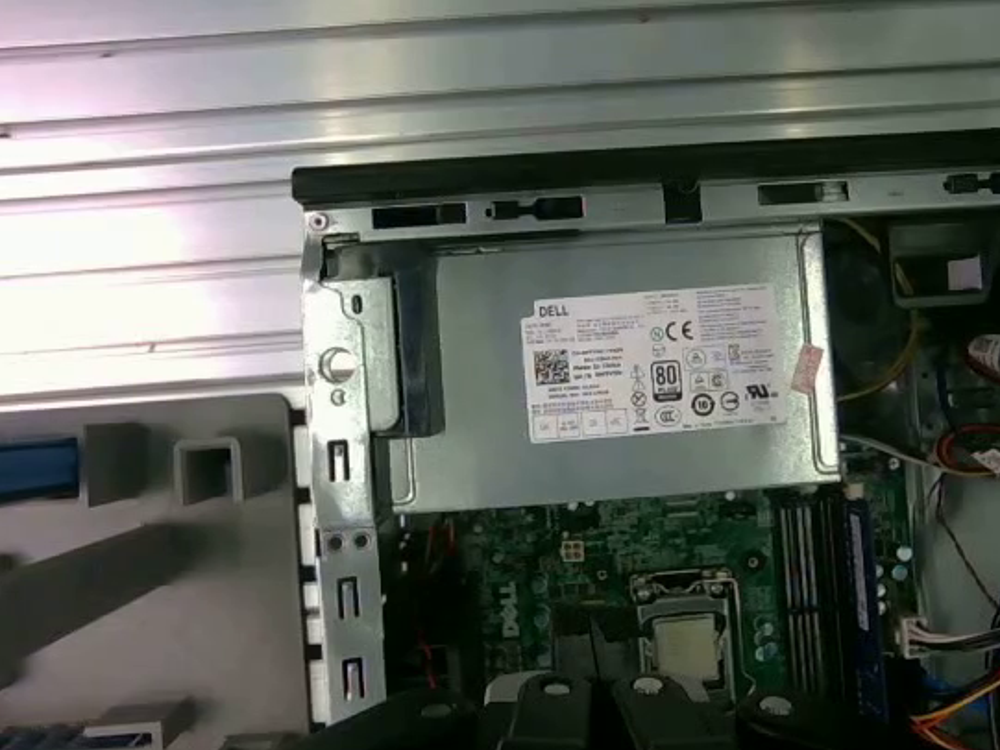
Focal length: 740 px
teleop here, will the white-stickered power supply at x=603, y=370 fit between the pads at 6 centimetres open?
no
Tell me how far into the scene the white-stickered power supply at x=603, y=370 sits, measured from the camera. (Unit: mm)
roughly 220 millimetres
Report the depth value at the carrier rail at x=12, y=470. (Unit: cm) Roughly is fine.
roughly 29 centimetres
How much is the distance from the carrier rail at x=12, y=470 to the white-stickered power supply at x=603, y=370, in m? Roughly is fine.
roughly 0.24 metres
